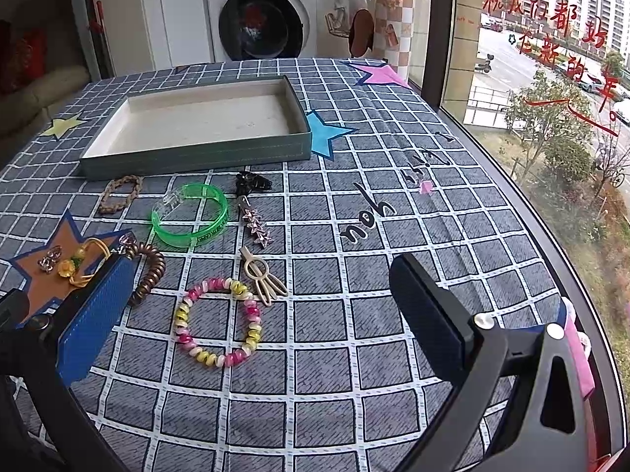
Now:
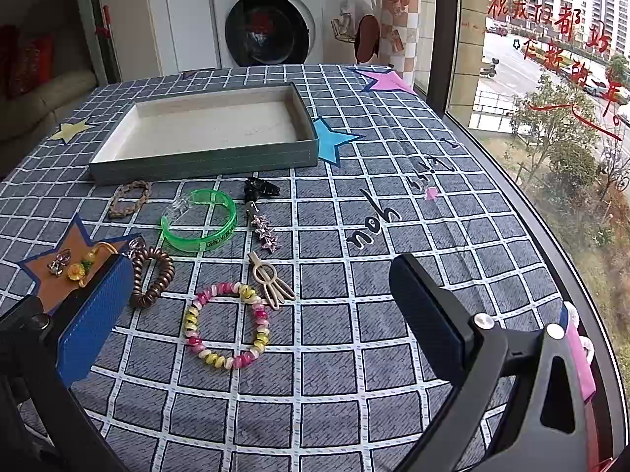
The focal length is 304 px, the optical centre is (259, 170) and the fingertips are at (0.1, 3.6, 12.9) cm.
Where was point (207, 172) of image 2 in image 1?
[199, 166]
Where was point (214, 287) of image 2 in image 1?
[205, 283]
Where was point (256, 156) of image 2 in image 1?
[248, 150]
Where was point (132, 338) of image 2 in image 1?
[123, 336]
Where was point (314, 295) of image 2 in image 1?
[307, 291]
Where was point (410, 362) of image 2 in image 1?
[406, 359]
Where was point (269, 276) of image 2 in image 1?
[261, 272]
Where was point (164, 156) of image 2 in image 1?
[155, 150]
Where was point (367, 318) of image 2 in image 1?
[362, 314]
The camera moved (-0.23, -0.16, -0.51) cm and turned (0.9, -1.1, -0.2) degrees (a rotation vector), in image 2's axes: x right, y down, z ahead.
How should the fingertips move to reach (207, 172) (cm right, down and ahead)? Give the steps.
Same point in image 1: (199, 166)
Lens distortion: small
Without the rotation = (199, 166) rotated by (-0.9, 1.1, 0.2) degrees = (205, 171)
Parallax in x = 205 - 207 = -2 px, too small to triangulate
Depth ≈ 35.5 cm
Right of the camera = (x - centre x) * depth / focal length = (207 - 259) * 35.5 / 304 = -6.1 cm
Down from the camera = (y - centre y) * depth / focal length = (172 - 170) * 35.5 / 304 = 0.2 cm
Offset = (right, down, depth) - fingertips = (-6.1, 0.2, 35.5) - (0.1, 3.6, 12.9) = (-6.2, -3.4, 22.6) cm
Would the fingertips close on that exact spot? no
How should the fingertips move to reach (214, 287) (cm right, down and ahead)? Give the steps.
Same point in image 1: (205, 283)
Lens distortion: small
Without the rotation = (205, 283) rotated by (-0.9, 1.1, 0.2) degrees = (210, 288)
Parallax in x = 210 - 214 = -4 px, too small to triangulate
Depth ≈ 22.5 cm
Right of the camera ≈ -3.6 cm
Down from the camera ≈ 9.2 cm
Offset = (right, down, depth) - fingertips = (-3.6, 9.2, 22.5) - (0.1, 3.6, 12.9) = (-3.7, 5.6, 9.6) cm
Would the fingertips close on that exact spot? no
